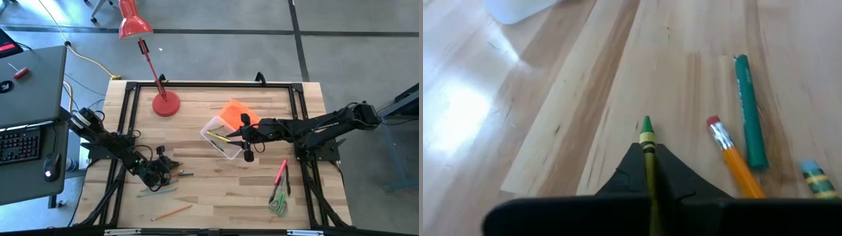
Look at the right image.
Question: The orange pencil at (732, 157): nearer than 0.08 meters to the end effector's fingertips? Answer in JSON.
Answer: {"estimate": true}

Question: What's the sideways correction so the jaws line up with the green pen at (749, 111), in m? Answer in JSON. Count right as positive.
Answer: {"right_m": 0.044}

